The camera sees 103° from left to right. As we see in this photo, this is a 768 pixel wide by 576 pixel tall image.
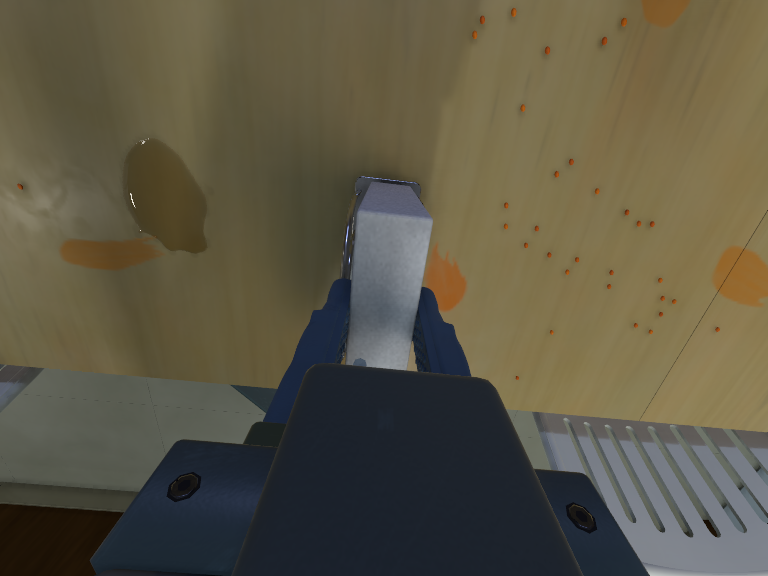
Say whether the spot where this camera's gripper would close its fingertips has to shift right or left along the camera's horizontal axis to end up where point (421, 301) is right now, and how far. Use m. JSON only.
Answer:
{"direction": "right", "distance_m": 0.019}

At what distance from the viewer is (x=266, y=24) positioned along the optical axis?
0.21 m

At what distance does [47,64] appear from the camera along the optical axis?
0.22 m

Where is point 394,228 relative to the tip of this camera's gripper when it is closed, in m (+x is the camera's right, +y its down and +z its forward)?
(0.005, -0.029, -0.044)

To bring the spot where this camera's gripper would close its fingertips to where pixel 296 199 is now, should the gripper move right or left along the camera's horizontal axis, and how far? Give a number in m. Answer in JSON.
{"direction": "left", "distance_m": 0.074}

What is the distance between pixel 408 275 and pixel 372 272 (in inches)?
0.62

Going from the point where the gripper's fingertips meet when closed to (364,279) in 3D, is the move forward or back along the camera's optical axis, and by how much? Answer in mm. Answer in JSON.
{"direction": "back", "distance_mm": 35}

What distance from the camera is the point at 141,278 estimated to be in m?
0.29

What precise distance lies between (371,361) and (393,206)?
7.5 centimetres

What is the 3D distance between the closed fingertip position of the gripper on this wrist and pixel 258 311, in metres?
0.19

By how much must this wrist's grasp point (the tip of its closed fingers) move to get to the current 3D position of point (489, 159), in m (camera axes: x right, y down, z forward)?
(0.086, -0.109, 0.079)

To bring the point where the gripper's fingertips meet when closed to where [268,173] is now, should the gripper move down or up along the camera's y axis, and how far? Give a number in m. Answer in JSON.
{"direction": "up", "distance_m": 0.099}

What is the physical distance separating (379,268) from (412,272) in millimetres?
14

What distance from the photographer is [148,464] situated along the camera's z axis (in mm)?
1509

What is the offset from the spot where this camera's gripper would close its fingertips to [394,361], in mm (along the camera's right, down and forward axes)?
(6, 32, -17)

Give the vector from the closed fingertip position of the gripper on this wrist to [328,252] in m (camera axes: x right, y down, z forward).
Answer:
(-0.050, -0.037, 0.112)

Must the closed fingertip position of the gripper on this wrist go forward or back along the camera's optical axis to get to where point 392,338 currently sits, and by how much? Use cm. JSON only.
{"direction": "back", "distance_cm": 2.3}

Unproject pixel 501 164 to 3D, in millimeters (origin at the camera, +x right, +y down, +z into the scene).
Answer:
(96, -100, 249)

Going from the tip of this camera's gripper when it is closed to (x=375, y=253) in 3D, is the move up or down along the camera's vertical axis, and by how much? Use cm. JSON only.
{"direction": "up", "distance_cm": 1.9}

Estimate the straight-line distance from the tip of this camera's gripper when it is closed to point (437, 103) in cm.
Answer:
16.3
